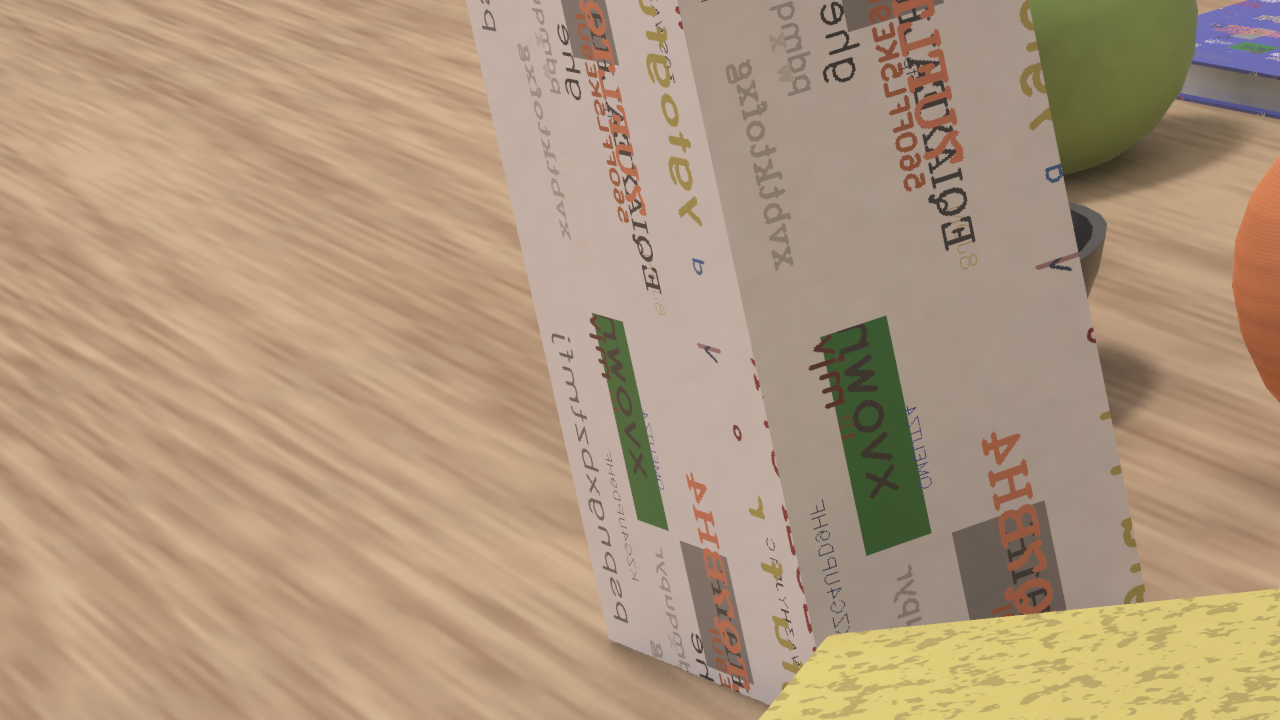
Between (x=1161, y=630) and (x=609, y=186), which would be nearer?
(x=1161, y=630)

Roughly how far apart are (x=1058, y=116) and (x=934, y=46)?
1.171ft

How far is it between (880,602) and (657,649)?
7.3 cm

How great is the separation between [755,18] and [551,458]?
0.859 feet

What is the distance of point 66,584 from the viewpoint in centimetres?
113.0

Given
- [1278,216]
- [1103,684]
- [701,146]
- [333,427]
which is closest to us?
[1103,684]

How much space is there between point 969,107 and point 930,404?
0.052 meters

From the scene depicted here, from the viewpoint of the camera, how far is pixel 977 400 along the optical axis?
92.7 cm

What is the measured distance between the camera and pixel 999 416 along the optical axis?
92.9 centimetres

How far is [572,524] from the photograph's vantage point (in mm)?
1091

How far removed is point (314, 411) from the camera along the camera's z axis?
4.043ft

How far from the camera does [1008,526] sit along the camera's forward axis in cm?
93.3

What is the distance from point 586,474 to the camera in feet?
3.251

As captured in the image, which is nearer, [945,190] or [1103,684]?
[1103,684]

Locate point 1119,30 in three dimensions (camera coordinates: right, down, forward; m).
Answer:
(0.113, -0.078, 1.265)

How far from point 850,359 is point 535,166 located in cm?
8.5

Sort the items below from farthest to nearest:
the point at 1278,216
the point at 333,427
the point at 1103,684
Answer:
the point at 333,427
the point at 1278,216
the point at 1103,684

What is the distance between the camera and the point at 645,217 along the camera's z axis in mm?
931

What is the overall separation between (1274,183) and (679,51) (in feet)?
0.480

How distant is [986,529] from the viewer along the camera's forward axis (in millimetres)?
931

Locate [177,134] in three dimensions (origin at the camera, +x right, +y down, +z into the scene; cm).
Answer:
(-13.9, -6.8, 160.9)

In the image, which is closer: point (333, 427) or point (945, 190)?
point (945, 190)

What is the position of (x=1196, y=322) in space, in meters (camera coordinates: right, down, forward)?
(0.119, -0.008, 1.141)
